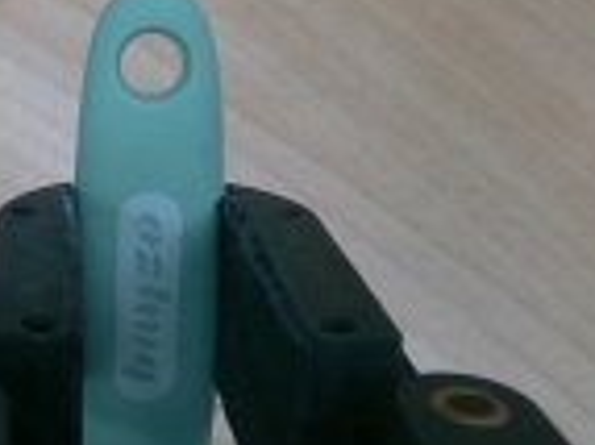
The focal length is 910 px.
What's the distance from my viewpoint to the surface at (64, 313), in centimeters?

7.7 cm

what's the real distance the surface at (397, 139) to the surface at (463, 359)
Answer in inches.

1.8 in

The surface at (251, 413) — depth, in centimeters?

9.1 cm

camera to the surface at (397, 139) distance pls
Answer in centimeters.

19.4 cm

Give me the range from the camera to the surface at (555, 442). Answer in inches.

2.9 in

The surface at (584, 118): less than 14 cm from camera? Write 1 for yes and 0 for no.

0

